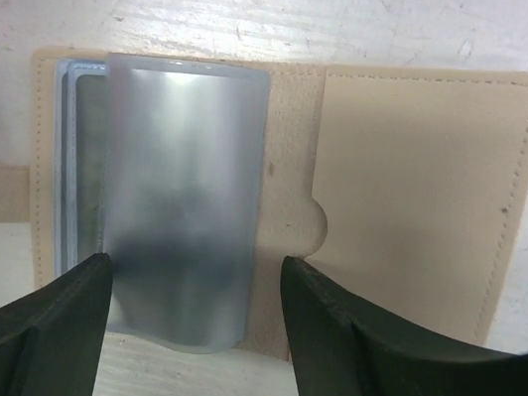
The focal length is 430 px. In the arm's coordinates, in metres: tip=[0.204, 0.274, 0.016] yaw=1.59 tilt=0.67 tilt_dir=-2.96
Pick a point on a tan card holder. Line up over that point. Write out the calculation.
Tan card holder: pixel (398, 160)
Where the gripper would land: (195, 264)
Gap right in the picture ≈ 0.068 m
Gap up in the picture ≈ 0.036 m
Picture right, in the arm's axes = (cos(yaw), sin(yaw)) = (cos(1.59), sin(1.59)) = (-0.019, 1.000)
Picture up, in the arm's axes = (-sin(yaw), cos(yaw)) = (-1.000, -0.019)
Move = gap right × picture right + gap up × picture up = 0.068 × (-0.019, 1.000) + 0.036 × (-1.000, -0.019) = (-0.037, 0.067) m
Target = tip + move = (0.204, 0.274) + (-0.037, 0.067) = (0.167, 0.341) m
Distance to move = √((-0.037)² + 0.067²) = 0.077 m
Lined up to begin with (within 0.02 m)? 0.077 ≥ 0.02, so no
